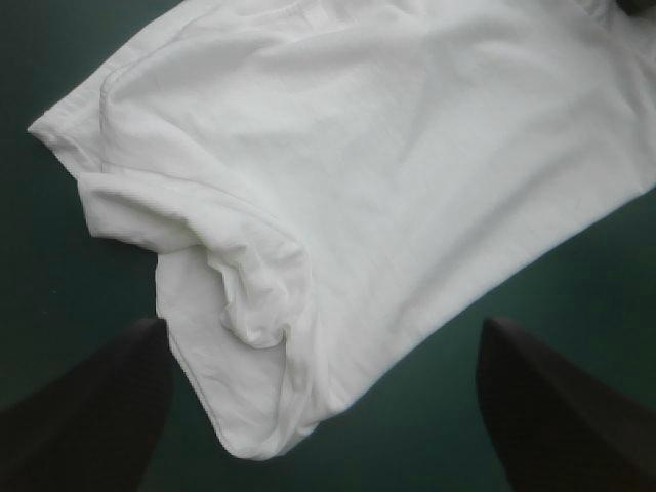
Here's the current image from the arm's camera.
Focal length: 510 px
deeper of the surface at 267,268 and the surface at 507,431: the surface at 267,268
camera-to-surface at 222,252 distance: 32.1 cm
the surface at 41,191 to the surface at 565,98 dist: 38.2 cm
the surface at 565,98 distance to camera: 39.4 cm
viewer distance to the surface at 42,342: 32.1 cm
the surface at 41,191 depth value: 33.4 cm
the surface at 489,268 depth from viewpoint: 36.6 cm
